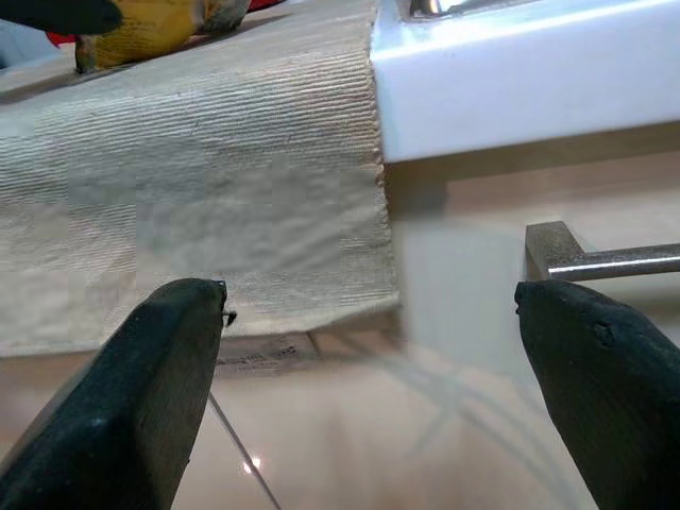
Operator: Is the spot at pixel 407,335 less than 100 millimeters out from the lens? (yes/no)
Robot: No
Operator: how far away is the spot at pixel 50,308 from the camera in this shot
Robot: ~19.0 centimeters
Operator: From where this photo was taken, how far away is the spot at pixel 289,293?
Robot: ~17.3 centimeters
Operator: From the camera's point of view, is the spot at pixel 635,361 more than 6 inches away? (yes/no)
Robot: No
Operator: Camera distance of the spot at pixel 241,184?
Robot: ~14.6 centimeters
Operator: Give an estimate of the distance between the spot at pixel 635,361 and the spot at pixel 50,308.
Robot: ~21.5 centimeters
